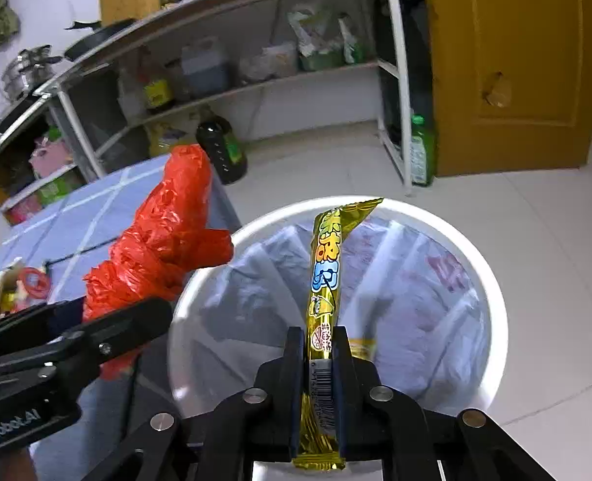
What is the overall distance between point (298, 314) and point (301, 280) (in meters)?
0.04

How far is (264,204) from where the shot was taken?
106.1 cm

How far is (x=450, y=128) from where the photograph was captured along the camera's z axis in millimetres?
830

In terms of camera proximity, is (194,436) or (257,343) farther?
(257,343)

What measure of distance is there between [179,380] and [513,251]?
0.83 m

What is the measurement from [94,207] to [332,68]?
2.799ft

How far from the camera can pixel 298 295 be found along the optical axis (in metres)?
0.32

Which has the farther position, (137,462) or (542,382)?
(542,382)

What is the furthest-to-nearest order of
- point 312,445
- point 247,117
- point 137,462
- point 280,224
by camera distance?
point 247,117 > point 280,224 > point 312,445 > point 137,462

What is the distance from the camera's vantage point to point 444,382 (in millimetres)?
201

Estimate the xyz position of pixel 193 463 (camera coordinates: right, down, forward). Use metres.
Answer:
(-0.029, 0.060, 0.062)

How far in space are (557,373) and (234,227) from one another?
701 mm

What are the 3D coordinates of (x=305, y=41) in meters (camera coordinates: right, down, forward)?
(0.021, -0.662, 0.843)

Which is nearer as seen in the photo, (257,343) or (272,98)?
(257,343)

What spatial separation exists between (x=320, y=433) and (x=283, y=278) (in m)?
0.21

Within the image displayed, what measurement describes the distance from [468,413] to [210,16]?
4.184 feet

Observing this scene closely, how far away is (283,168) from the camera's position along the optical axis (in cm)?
122.0

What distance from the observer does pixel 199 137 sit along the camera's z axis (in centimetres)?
111.3

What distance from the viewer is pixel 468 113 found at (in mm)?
788

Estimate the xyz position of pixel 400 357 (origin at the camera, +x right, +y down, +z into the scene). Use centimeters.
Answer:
(11.2, 12.5, 29.4)

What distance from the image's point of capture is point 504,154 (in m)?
0.86

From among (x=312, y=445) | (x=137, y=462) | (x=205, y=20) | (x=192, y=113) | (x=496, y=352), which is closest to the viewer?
(x=137, y=462)

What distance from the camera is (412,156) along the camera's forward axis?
33.35 inches
